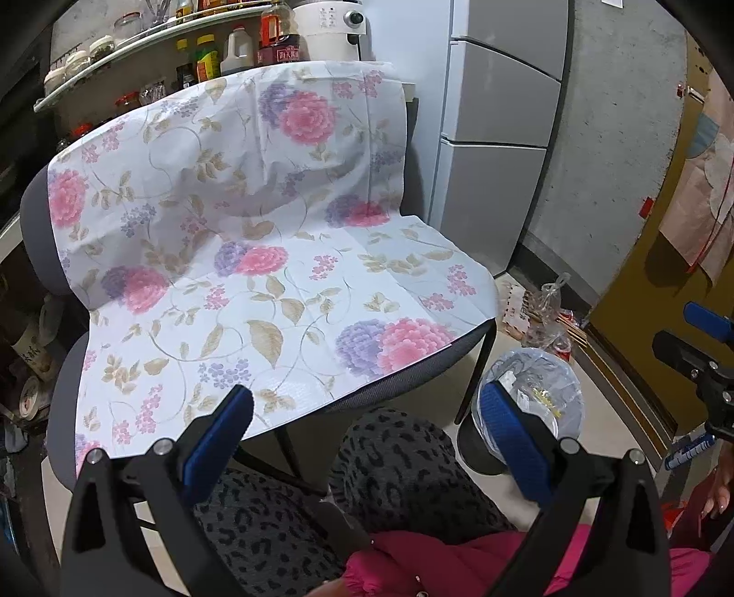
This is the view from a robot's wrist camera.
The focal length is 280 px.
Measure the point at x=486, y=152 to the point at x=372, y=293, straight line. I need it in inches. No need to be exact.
21 in or so.
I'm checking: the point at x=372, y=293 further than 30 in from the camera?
No.
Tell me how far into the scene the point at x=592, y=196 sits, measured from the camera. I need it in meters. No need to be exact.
Roughly 0.71 m.
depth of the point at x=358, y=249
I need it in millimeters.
I'd say 514 mm.
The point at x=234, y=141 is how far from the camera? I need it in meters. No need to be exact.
Roughly 0.39 m from the viewpoint.
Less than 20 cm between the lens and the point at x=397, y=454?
No.
